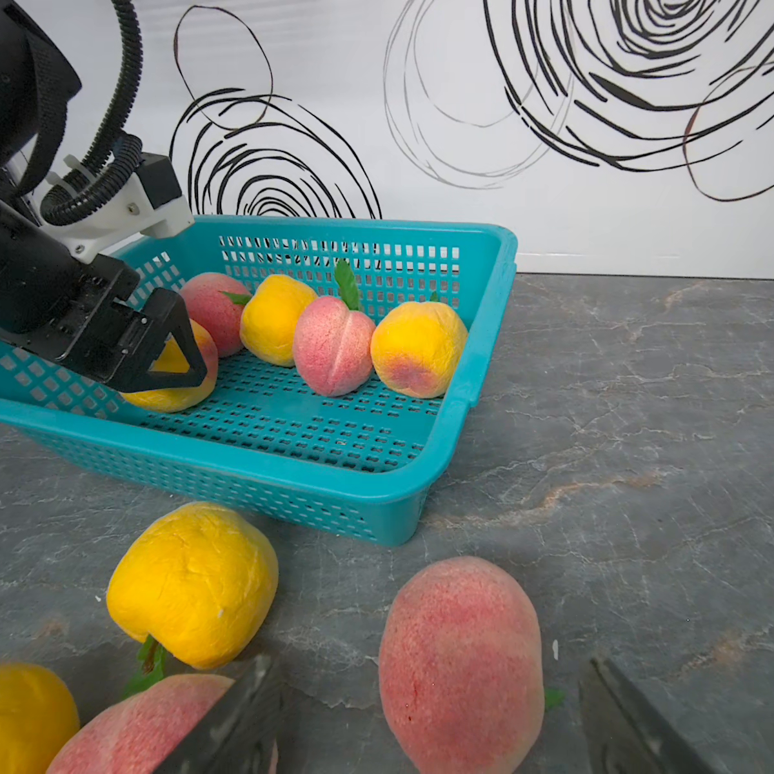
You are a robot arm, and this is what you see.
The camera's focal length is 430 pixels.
**Question:** Viewing this image upside down (turned, not mirrored), which side of the pink-red fuzzy toy peach seen at column 459, row 646 is the pink peach seen at column 209, row 307 on, right or left?
**Answer:** Right

**Question:** Suppose the pink peach seen at column 209, row 307 gets flicked horizontally so it crosses the whole picture before leaving. Does it go right or left?
**Answer:** Right

**Question:** A robot reported the pink-red fuzzy toy peach seen at column 459, row 646 as the less distant object compared with the pink peach seen at column 209, row 307. Was that report accurate?
**Answer:** Yes

**Question:** If fog creeps into the image from the bottom edge, which of the pink peach seen at column 209, row 307 or the pink-red fuzzy toy peach seen at column 459, row 646 is swallowed first?
**Answer:** The pink-red fuzzy toy peach

**Question:** Suppose someone stood far beyond both objects, looking straight back toward the camera. Which would be farther from them, the pink-red fuzzy toy peach seen at column 459, row 646 or the pink peach seen at column 209, row 307?
**Answer:** The pink-red fuzzy toy peach

**Question:** If detections are sorted by top-left-origin y in ascending order, which comes first, the pink-red fuzzy toy peach seen at column 459, row 646 or the pink peach seen at column 209, row 307?
**Answer:** The pink peach

